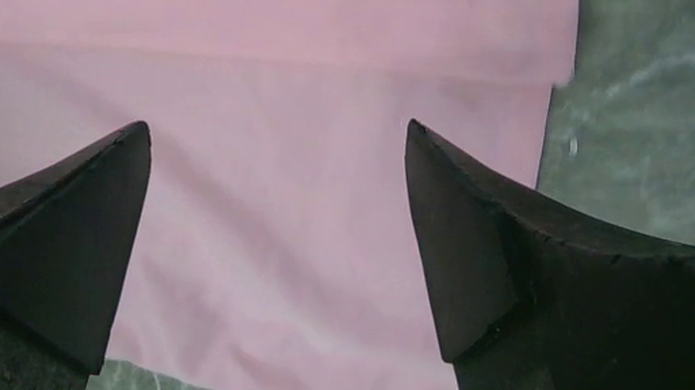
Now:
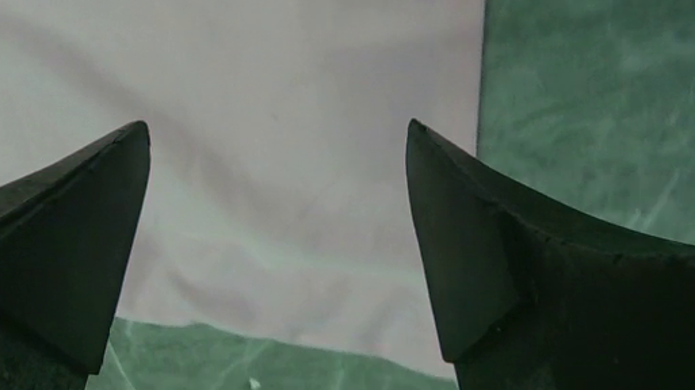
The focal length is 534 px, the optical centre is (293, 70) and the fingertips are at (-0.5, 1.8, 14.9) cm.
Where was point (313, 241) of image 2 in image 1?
[368, 335]
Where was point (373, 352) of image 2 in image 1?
out of view
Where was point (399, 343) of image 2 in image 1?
out of view
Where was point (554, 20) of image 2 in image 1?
[597, 180]
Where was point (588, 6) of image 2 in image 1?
[627, 172]
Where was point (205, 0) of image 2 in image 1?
[295, 123]
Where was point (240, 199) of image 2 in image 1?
[307, 292]
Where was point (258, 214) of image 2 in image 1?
[321, 306]
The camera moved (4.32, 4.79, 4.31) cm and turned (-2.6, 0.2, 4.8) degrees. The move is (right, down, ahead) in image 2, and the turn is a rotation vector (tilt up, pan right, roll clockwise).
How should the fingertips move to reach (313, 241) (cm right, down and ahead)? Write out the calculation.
Same point in image 1: (368, 335)
Lens distortion: small
Without the rotation = (368, 335) rotated by (2.6, -0.2, -4.8) degrees = (385, 298)
Parallax in x = 385 - 313 = 72 px
Pixels from centre = 385 - 293 = 92 px
Depth = (focal length × move right - pixels from centre × move ahead) / parallax = (534 × 4.32 - 92 × 4.31) / 72 = (2306.88 - 396.52) / 72 = 1910.36 / 72 = 26.5 cm
Right of the camera = (x - centre x) × depth / focal length = (313 - 293) × 26.5 / 534 = 1.0 cm
Down from the camera = (y - centre y) × depth / focal length = (241 - 70) × 26.5 / 534 = 8.5 cm
Offset = (right, down, depth) - fingertips = (1.0, 8.5, 26.5) - (-0.5, 1.8, 14.9) = (1.5, 6.7, 11.6) cm
Between the fingers? no
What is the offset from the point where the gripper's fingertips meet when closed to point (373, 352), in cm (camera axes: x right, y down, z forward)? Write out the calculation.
Same point in image 1: out of view, so can't triangulate
Depth ≈ 27.8 cm
Right of the camera = (x - centre x) × depth / focal length = (373 - 293) × 27.8 / 534 = 4.2 cm
Down from the camera = (y - centre y) × depth / focal length = (352 - 70) × 27.8 / 534 = 14.7 cm
Offset = (right, down, depth) - fingertips = (4.2, 14.7, 27.8) - (-0.5, 1.8, 14.9) = (4.7, 12.9, 12.9) cm
Between the fingers? no
